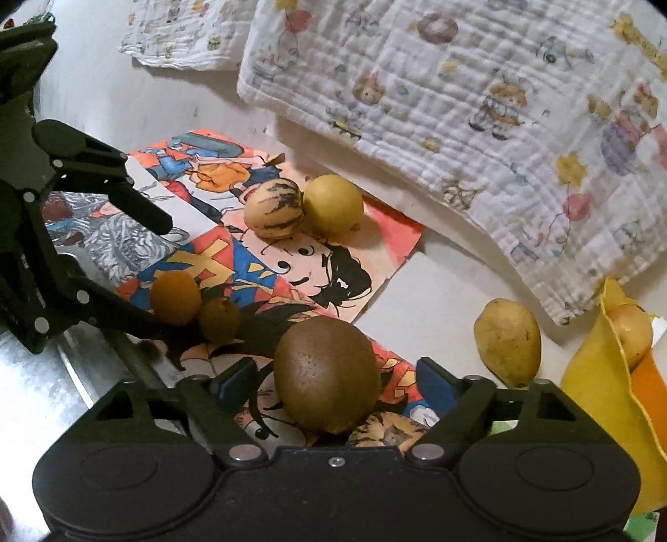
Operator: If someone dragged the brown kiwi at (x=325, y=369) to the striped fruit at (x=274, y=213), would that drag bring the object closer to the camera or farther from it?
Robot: farther
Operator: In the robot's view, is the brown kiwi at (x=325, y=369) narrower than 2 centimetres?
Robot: no
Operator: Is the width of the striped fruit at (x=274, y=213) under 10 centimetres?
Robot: yes
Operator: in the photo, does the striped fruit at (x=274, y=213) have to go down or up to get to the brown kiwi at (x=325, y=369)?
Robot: down
